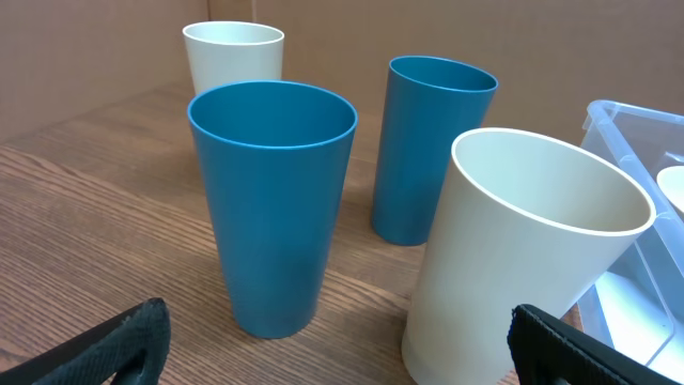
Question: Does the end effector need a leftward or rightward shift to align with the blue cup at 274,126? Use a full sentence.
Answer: In this image, the blue cup at 274,126 sits on the gripper's left.

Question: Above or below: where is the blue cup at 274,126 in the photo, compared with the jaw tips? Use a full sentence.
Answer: In the photo, the blue cup at 274,126 is above the jaw tips.

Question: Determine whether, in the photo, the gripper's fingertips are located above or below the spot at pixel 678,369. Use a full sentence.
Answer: In the photo, the gripper's fingertips are above the spot at pixel 678,369.

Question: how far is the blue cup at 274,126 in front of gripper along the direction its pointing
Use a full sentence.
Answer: The forward offset of the blue cup at 274,126 from the gripper's fingertips along the tool axis is 6.4 inches.

